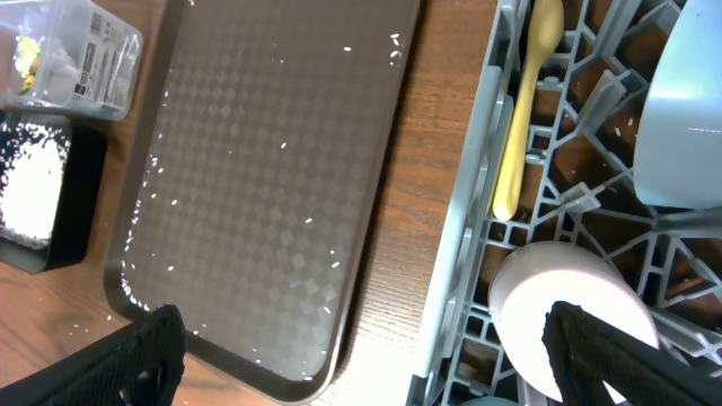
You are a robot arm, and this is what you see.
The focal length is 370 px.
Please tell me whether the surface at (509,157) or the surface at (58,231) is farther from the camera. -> The surface at (58,231)
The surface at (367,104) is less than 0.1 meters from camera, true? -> No
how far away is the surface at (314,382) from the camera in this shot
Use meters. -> About 0.307 meters
